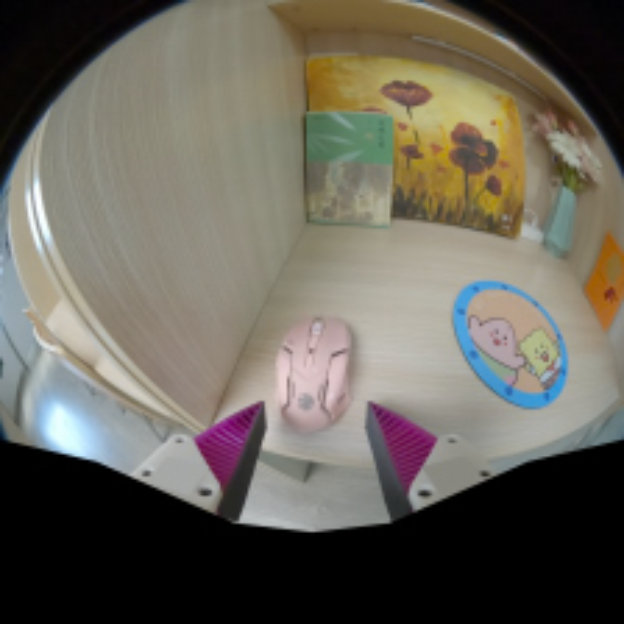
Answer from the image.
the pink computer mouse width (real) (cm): 5.9
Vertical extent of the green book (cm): 21.9
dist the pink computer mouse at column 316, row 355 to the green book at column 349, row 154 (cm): 38.0
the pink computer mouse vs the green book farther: green book
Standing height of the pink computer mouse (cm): 4.0
